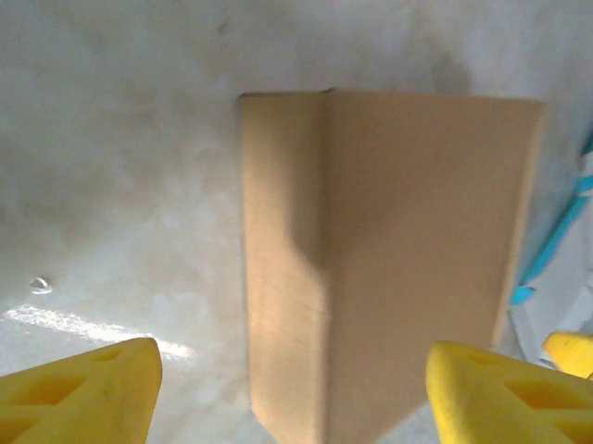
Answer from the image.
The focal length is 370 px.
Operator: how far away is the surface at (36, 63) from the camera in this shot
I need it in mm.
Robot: About 101 millimetres
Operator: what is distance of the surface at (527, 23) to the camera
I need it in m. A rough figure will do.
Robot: About 0.26 metres
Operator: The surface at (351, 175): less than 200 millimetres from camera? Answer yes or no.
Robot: Yes
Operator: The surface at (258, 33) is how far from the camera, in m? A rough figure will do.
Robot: About 0.14 metres
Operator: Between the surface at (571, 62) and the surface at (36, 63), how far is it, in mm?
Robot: About 394 millimetres
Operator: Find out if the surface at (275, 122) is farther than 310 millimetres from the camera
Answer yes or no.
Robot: No
